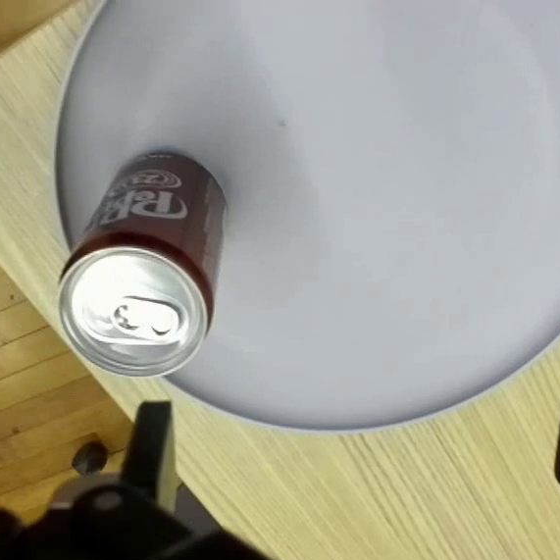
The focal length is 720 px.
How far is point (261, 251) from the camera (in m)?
0.353
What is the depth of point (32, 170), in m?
0.339
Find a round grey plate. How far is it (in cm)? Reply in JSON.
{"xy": [431, 196], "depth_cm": 33.6}
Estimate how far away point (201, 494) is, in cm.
44.7
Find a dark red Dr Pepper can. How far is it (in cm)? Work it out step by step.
Position in the image: (142, 265)
Edge pixels: (72, 255), (217, 272)
Size in the image = √((217 - 72)² + (272 - 255)²) = 146 px
Physical size ≈ 5.2 cm
Depth = focal length × physical size / size in the image = 720 × 5.2 / 146 = 25.6 cm
